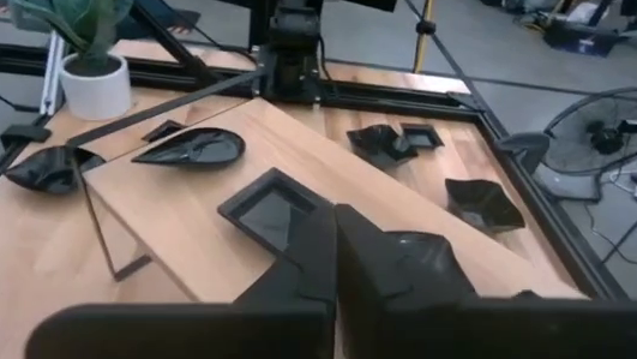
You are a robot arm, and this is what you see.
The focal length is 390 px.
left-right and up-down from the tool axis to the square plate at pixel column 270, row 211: left by 1.1 inches, then down by 3.1 inches
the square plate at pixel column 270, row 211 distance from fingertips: 6.7 inches
